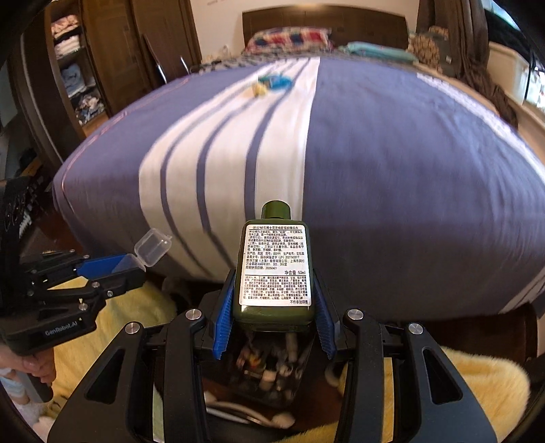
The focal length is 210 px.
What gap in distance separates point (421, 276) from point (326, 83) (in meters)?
0.36

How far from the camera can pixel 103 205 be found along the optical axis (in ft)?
0.86

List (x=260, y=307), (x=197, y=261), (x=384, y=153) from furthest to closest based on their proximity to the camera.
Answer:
(x=197, y=261), (x=384, y=153), (x=260, y=307)

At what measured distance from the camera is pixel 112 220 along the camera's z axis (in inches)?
10.77

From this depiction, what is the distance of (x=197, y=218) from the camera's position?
212mm

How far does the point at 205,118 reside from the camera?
0.26 meters

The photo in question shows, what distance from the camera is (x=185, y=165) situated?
0.657 feet

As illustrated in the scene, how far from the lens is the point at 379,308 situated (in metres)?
0.23

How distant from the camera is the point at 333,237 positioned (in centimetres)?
17.3

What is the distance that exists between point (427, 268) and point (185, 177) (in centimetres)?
25.8

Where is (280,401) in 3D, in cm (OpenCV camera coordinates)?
(2.1, 43.5, 37.8)

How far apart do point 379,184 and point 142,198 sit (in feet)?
0.85

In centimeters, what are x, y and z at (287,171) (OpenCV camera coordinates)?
(1.4, -4.4, 17.3)

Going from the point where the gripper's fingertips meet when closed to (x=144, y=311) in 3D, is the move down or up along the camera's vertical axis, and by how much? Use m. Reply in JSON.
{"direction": "down", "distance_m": 0.156}

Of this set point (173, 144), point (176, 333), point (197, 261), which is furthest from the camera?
point (197, 261)

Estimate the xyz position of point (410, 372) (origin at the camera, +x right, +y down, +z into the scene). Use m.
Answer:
(0.044, 0.047, 0.043)

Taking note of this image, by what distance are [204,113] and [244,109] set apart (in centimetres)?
7.5

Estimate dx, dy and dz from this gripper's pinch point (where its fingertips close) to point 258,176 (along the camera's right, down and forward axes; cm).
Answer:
(-1.3, -7.8, 5.1)

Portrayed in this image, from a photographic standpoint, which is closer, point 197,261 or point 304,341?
point 197,261

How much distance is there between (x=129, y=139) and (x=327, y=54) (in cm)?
124.1

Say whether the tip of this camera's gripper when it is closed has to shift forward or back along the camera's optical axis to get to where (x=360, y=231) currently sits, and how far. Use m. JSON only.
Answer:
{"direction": "forward", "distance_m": 0.034}

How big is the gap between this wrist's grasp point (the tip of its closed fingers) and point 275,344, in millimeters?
451

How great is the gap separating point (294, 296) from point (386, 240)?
0.11 m

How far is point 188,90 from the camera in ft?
1.63

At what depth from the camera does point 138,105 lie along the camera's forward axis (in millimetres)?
553

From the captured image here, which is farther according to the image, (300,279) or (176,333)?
(300,279)

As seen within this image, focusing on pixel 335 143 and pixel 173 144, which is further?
pixel 173 144
